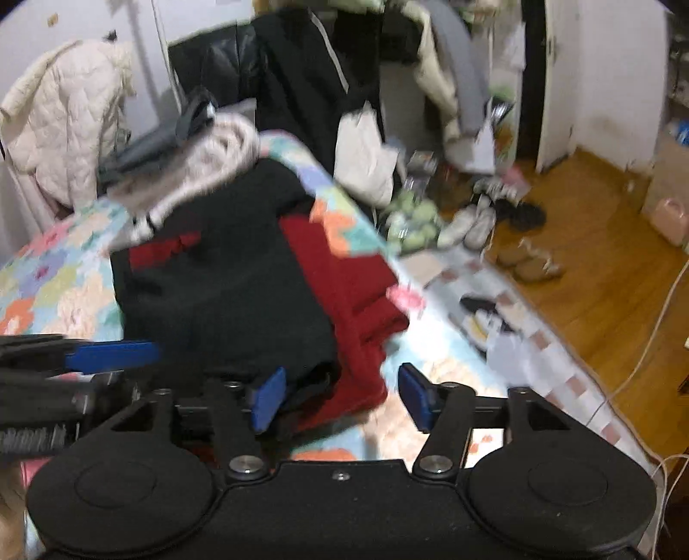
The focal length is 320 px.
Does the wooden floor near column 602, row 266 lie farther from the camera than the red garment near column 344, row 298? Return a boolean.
True
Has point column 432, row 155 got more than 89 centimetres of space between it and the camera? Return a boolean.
True
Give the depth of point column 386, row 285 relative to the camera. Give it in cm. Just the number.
23.6
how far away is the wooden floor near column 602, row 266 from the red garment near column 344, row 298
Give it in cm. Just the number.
152.6
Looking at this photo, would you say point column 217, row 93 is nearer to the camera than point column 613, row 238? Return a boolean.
True
